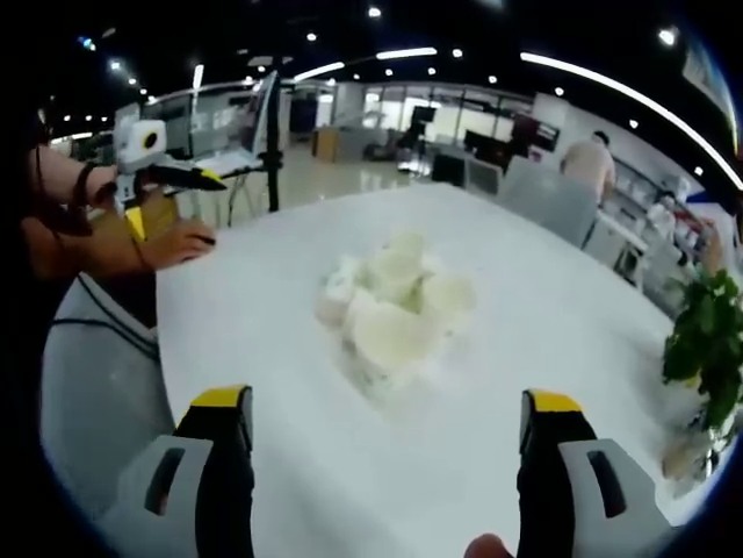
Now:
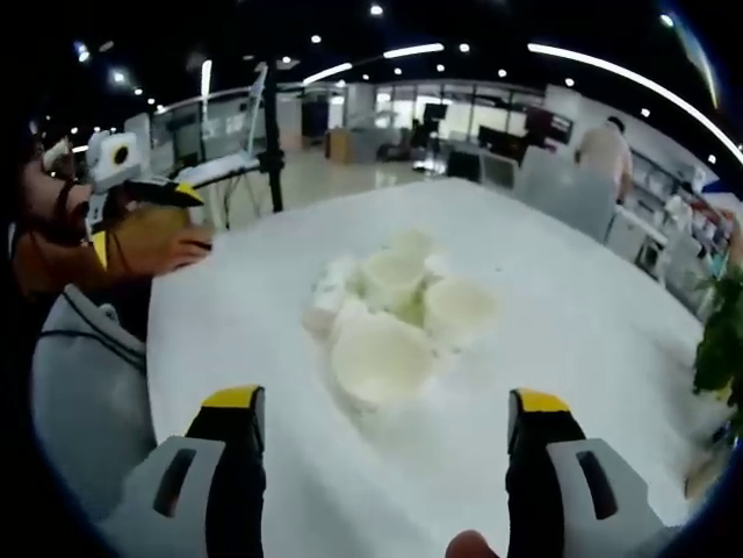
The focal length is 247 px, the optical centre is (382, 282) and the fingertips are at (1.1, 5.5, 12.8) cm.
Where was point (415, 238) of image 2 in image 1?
[412, 240]
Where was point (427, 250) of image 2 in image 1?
[423, 250]
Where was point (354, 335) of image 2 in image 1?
[367, 321]
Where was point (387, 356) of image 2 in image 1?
[395, 336]
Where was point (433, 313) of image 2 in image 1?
[429, 303]
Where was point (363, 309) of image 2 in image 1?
[372, 300]
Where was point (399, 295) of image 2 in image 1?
[401, 288]
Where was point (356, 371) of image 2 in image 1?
[369, 354]
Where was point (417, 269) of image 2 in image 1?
[414, 266]
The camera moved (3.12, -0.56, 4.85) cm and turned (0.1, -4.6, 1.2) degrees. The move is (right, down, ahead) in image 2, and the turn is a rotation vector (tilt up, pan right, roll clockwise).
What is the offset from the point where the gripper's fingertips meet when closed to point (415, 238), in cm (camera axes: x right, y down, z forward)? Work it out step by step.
Same point in image 1: (412, 240)
Lens distortion: too large to triangulate
Estimated depth ≈ 33.1 cm
Right of the camera = (x - centre x) · depth / focal length = (415 - 382) · 33.1 / 247 = 4.4 cm
Down from the camera = (y - centre y) · depth / focal length = (238 - 282) · 33.1 / 247 = -5.9 cm
From the fingertips = (right, down, depth) - fingertips = (4.4, -5.9, 33.1) - (1.1, 5.5, 12.8) = (3.3, -11.4, 20.3) cm
Between the fingers? no
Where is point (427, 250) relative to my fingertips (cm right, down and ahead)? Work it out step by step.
Same point in image 1: (423, 250)
Lens distortion: small
With the camera's turn undone = (423, 250) rotated by (-0.1, 4.6, -1.2) degrees = (443, 249)
Shift in x = 443 - 427 = 16 px
Pixels from centre = 443 - 382 = 61 px
Depth = (focal length · move right - pixels from centre · move ahead) / shift = (247 · 3.12 - 61 · 4.85) / 16 = (770.64 - 295.85) / 16 = 474.79 / 16 = 29.7 cm
Right of the camera = (x - centre x) · depth / focal length = (427 - 382) · 29.7 / 247 = 5.4 cm
Down from the camera = (y - centre y) · depth / focal length = (250 - 282) · 29.7 / 247 = -3.8 cm
From the fingertips = (right, down, depth) - fingertips = (5.4, -3.8, 29.7) - (1.1, 5.5, 12.8) = (4.3, -9.3, 16.9) cm
Between the fingers? no
